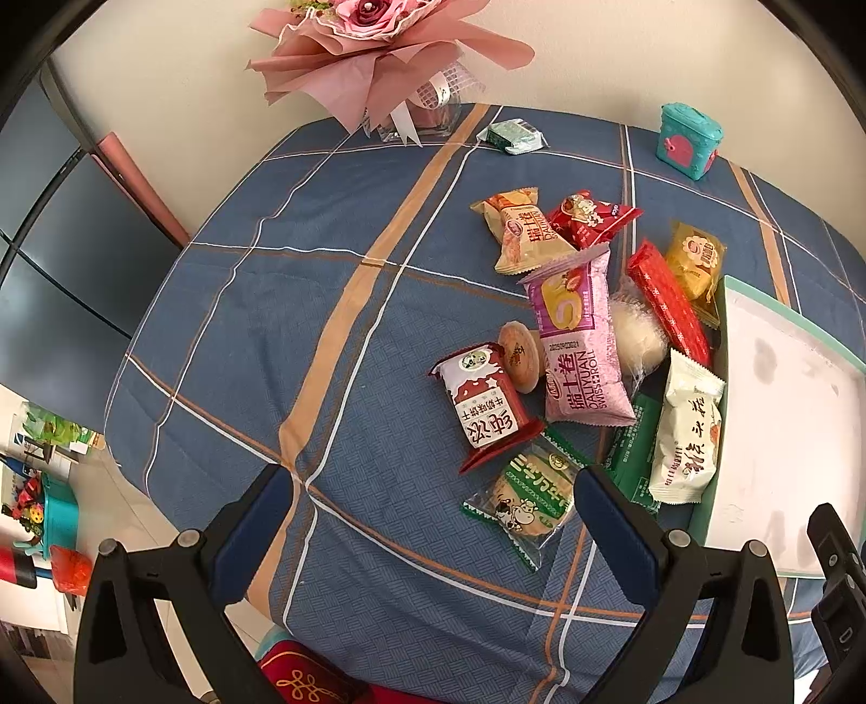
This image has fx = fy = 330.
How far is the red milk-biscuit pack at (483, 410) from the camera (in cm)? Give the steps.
True size ~ 7.2 cm
Edge pixels: (454, 352), (503, 450)
Size in pixels = sqrt((503 - 454)**2 + (450 - 352)**2) = 110 px
Depth = focal length * true size / size in pixels = 330 * 7.2 / 110 = 21.6 cm
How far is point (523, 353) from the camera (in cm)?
20.7
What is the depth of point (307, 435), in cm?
24.5
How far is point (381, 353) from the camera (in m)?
0.260
